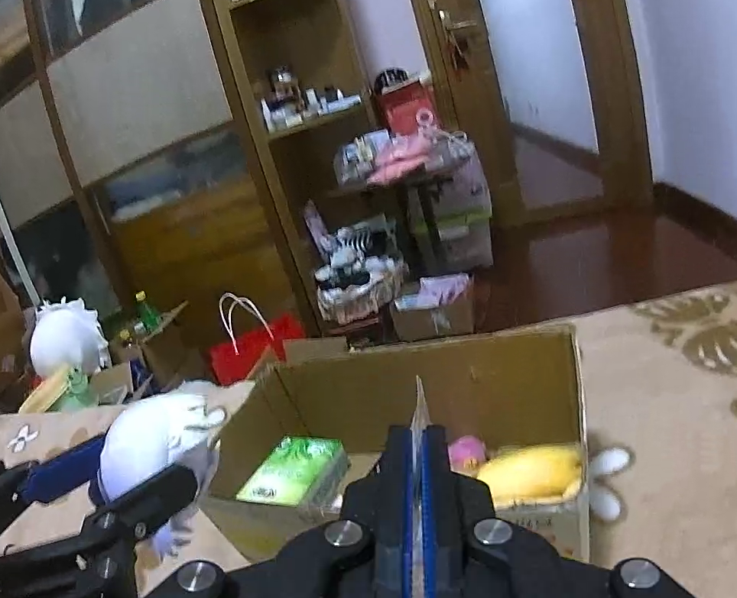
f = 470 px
Query: how far is the point at (456, 116) from the point at (438, 522) in real life
Result: roughly 1.95 metres
Query: closer to camera: the point at (647, 156) or the point at (438, 522)?
Result: The nearer one is the point at (438, 522).
Query: Depth ordering question: the point at (654, 227) in front of the point at (602, 379) relative to the camera? (yes/no)
Result: No
Query: In terms of distance to the camera, which is greater: the point at (456, 116) or the point at (299, 24)?
Result: The point at (456, 116), I'd say.
Query: please estimate depth for the point at (479, 232)
Result: Maybe 1.64 metres.
Query: The point at (647, 156) and the point at (602, 379): distance?
Result: Close to 1.91 metres.
